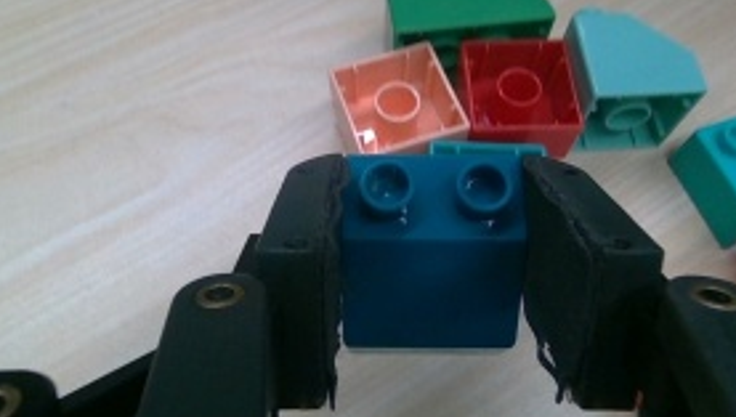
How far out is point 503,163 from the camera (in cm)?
10.8

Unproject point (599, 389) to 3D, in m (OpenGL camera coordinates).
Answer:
(0.032, -0.025, -0.079)

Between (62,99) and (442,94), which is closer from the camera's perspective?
(442,94)

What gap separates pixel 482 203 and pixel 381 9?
123mm

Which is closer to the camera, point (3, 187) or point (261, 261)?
point (261, 261)

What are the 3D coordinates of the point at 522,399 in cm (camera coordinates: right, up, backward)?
(4.0, -5.0, -15.2)

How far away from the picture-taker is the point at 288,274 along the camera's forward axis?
7.8 centimetres

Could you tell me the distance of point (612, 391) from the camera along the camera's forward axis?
7.9 centimetres

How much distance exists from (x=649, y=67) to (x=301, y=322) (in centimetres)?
12.8

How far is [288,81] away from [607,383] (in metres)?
0.146

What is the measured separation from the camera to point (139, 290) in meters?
0.167

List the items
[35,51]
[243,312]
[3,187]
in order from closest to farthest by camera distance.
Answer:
1. [243,312]
2. [3,187]
3. [35,51]

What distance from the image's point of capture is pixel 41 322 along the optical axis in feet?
0.537

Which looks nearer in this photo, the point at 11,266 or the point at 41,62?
the point at 11,266

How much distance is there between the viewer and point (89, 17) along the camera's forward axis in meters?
0.207

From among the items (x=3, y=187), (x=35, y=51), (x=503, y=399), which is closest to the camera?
(x=503, y=399)

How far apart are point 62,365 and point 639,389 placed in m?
0.145

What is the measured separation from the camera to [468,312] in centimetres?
10.9

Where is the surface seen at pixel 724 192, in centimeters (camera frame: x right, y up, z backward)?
(10.0, 0.5, -15.8)

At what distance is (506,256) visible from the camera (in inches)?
3.94

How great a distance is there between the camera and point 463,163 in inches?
4.30

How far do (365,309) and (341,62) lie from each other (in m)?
0.111
